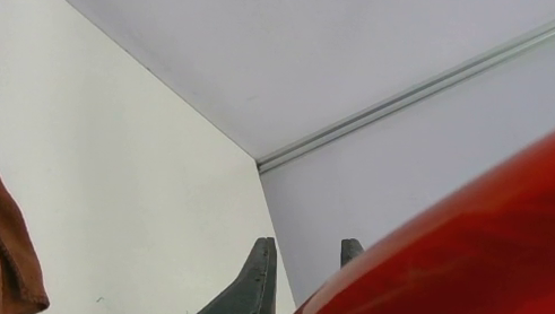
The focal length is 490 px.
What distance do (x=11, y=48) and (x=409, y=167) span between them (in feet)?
2.423

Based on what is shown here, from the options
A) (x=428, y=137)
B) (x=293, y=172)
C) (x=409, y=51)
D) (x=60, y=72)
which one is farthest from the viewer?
(x=293, y=172)

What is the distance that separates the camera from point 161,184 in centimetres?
65.5

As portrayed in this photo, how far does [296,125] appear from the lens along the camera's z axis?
1.049 meters

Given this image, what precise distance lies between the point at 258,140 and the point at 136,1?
425 millimetres

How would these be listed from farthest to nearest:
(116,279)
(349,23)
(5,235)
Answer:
(349,23), (116,279), (5,235)

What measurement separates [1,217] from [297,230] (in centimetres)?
71.6

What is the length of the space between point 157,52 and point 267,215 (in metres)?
0.383

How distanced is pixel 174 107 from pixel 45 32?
0.256m

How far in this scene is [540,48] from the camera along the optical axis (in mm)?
998

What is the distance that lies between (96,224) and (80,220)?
2.3 cm

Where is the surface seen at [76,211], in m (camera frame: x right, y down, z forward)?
(-0.192, 0.053, 0.484)

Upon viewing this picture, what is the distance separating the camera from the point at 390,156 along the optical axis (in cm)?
102.8

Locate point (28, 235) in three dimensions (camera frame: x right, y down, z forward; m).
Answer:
(-0.197, 0.063, 0.402)

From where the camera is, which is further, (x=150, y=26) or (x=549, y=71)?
(x=549, y=71)

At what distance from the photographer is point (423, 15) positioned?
0.872 meters

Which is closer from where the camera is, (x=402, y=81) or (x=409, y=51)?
(x=409, y=51)

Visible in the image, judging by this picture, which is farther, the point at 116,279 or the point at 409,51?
the point at 409,51

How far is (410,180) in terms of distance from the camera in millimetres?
989

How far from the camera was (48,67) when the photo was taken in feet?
1.799

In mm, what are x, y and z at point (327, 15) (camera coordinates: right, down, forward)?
(84, -233, 815)

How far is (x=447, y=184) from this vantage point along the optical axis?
0.951 metres

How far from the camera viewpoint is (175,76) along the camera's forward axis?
0.842m
